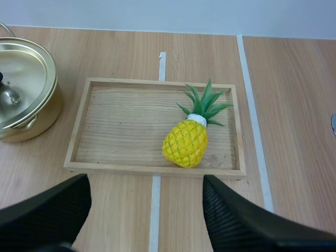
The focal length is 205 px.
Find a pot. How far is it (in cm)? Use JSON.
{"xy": [23, 89], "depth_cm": 28.7}
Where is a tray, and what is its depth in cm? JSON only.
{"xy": [153, 169], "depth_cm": 29.6}
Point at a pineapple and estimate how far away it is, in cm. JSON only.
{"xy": [185, 143], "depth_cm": 26.5}
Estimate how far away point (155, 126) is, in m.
0.338
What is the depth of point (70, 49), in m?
0.416
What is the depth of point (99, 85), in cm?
36.5
